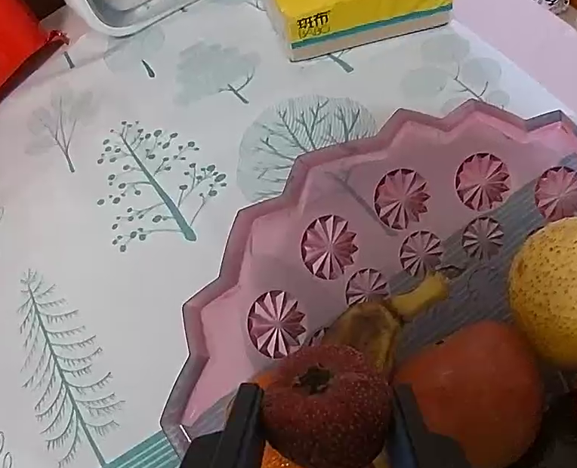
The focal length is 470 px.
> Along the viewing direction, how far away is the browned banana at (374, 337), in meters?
0.188
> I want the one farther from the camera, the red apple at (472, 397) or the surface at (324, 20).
surface at (324, 20)
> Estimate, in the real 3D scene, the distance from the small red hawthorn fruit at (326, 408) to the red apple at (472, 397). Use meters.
0.081
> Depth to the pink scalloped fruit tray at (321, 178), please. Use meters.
0.205
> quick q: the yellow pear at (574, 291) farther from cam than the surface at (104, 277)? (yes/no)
No.
